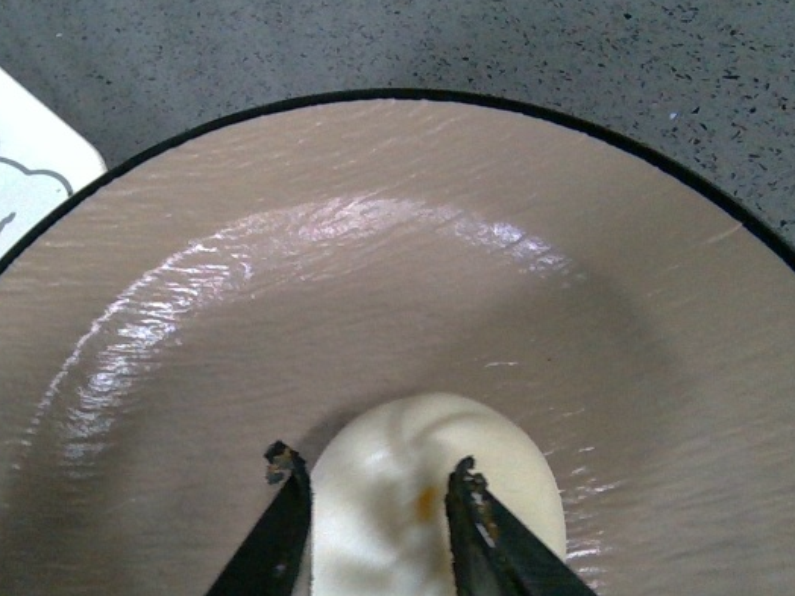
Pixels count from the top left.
Operator: How far are you from the plate at x=285, y=293? Measure from the fingertips.
1: 0.144 m
2: 0.244 m
3: 0.086 m
4: 0.051 m
Robot: 3: 0.086 m
